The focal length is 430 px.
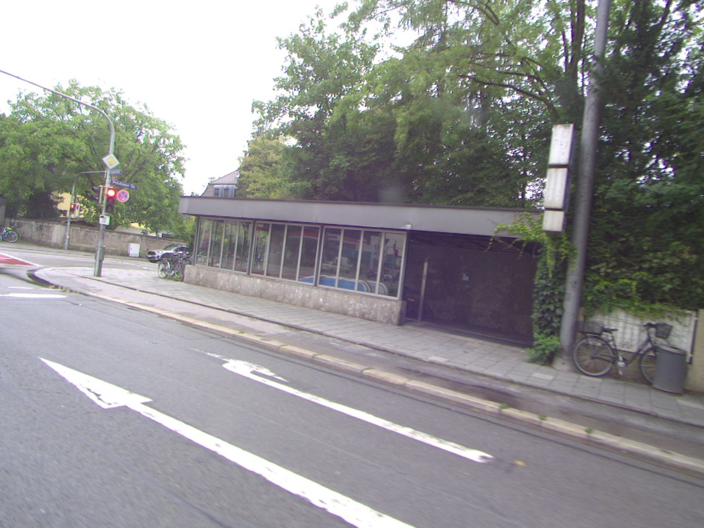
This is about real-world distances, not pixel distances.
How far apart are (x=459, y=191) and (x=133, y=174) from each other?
3304cm

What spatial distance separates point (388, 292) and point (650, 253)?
6.93m

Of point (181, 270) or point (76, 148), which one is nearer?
point (181, 270)

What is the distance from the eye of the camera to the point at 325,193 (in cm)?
1556

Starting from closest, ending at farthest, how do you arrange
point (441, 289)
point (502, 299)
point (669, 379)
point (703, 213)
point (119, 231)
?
point (669, 379) < point (703, 213) < point (502, 299) < point (441, 289) < point (119, 231)

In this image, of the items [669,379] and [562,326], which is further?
[562,326]

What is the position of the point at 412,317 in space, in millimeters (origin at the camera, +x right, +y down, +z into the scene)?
(1940, 1643, 13756)

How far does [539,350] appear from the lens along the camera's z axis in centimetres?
879

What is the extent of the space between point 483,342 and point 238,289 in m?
8.22

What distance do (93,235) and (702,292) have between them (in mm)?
37281

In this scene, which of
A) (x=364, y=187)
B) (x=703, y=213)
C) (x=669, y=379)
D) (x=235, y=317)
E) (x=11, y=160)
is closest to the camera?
(x=669, y=379)

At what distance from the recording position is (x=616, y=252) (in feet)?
27.4

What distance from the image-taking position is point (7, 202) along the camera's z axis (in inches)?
1423

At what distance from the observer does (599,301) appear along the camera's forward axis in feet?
27.7

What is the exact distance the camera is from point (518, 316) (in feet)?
43.9

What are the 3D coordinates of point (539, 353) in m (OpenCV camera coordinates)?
(3.78, 1.74, 8.60)

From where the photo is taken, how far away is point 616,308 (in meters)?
8.33

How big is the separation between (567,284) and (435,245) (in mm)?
6708

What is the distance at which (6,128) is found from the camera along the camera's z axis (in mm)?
31320

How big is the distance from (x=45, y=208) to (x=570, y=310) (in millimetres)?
40019

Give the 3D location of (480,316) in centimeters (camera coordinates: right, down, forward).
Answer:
(420, 166, 1405)

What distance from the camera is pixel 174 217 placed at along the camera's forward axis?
38073 mm
